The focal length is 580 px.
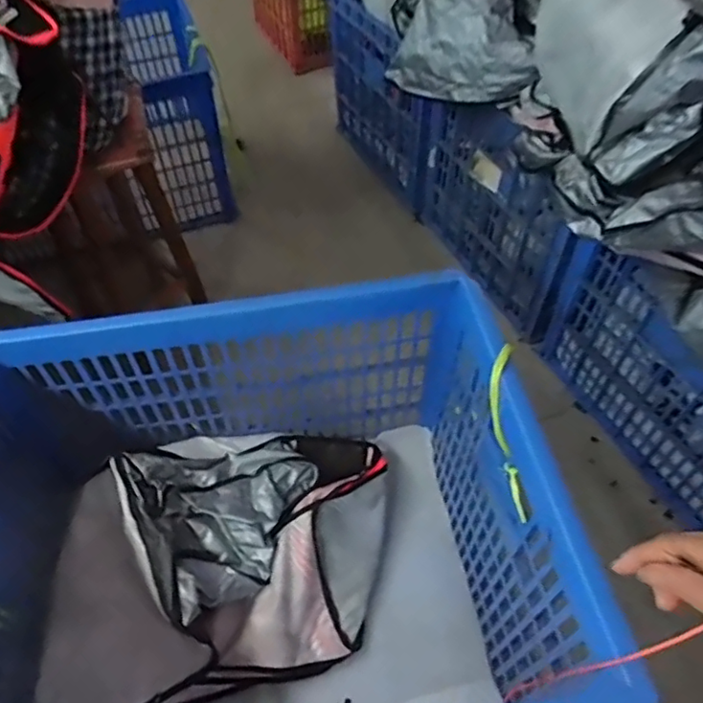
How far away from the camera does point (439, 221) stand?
1740 millimetres

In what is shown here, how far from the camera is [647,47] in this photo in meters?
0.930

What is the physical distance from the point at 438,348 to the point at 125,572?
657mm

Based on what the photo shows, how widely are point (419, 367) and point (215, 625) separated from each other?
567 mm

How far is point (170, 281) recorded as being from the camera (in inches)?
60.31

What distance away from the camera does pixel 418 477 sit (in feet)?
3.910

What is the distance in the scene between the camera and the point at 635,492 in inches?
50.67

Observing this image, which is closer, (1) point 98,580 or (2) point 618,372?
(1) point 98,580

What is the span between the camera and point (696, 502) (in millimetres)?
1239

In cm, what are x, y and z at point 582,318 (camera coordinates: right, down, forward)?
(51.7, -6.9, 136.5)

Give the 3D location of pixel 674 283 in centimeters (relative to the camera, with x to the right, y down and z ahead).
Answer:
(52.6, -10.8, 100.9)

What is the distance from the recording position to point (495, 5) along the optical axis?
1211mm

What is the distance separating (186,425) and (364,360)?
35.7 centimetres

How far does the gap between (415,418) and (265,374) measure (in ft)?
1.116

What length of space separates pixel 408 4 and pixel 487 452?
113.8cm

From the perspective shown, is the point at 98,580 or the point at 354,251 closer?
the point at 98,580

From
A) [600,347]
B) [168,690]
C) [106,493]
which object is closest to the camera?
[168,690]

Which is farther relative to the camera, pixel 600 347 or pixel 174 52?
pixel 174 52

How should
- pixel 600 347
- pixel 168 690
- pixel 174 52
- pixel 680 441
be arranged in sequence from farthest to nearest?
pixel 174 52
pixel 600 347
pixel 680 441
pixel 168 690

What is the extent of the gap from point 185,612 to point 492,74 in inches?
44.97

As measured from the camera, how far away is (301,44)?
232.3 cm

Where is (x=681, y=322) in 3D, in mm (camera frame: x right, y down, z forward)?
(493, -40, 924)

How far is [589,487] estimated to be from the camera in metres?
1.305
